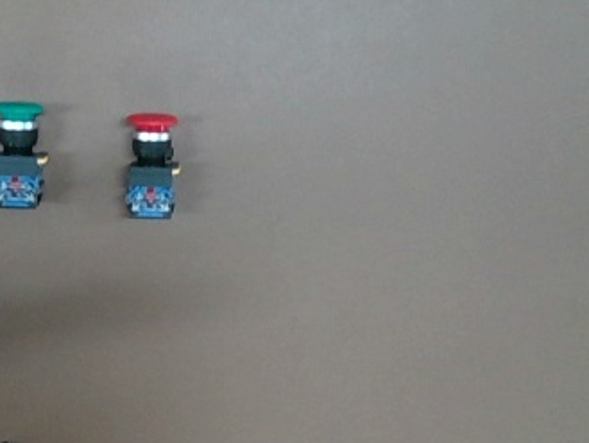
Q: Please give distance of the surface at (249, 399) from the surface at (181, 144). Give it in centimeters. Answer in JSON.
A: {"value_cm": 22.5}
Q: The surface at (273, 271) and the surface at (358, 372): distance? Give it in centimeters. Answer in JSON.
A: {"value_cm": 11.9}
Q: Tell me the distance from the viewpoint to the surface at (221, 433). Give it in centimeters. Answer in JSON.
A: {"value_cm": 59.5}
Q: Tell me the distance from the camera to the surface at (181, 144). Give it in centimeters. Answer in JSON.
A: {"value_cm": 54.2}
